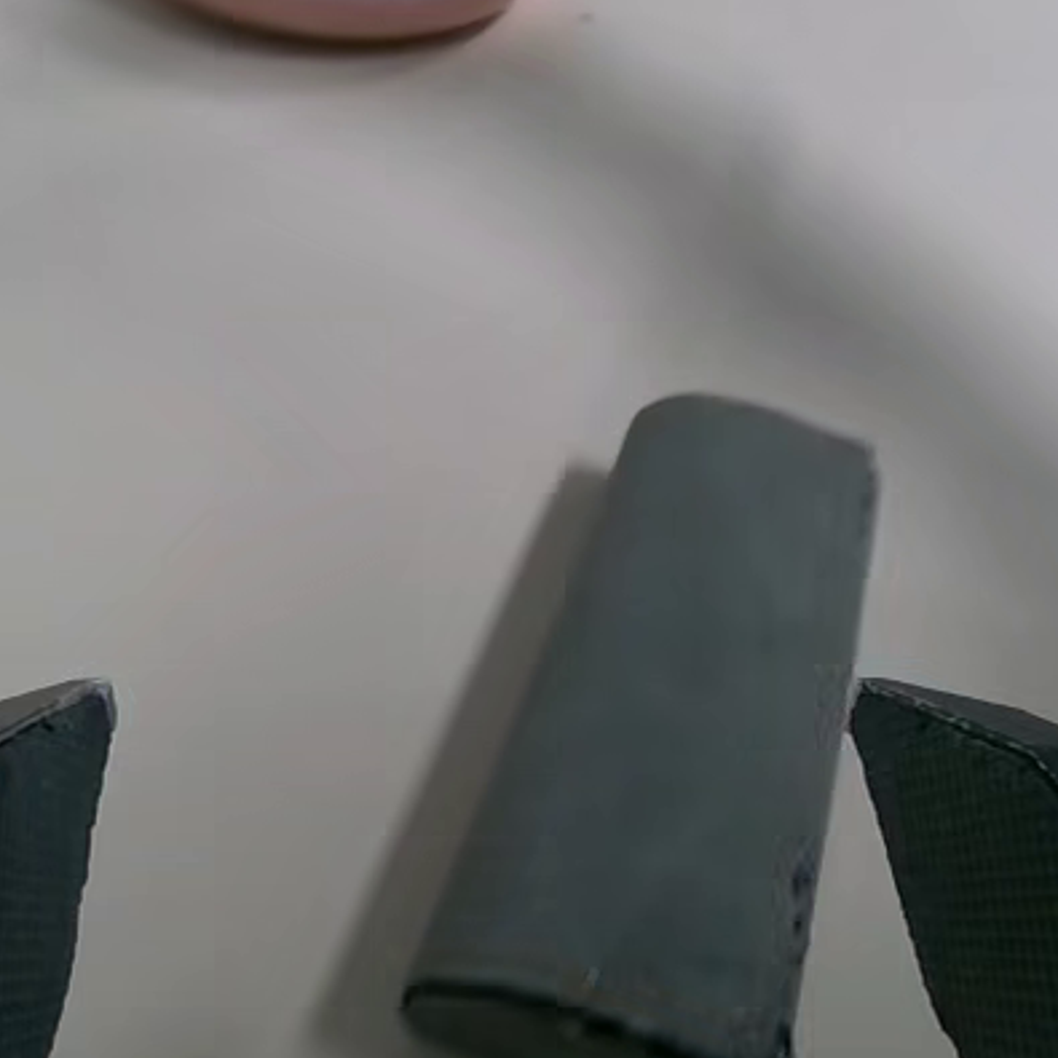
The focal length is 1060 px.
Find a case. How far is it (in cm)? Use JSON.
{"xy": [684, 759], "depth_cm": 17.2}
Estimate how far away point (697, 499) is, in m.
0.22
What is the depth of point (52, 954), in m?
0.08
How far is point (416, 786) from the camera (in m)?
0.20
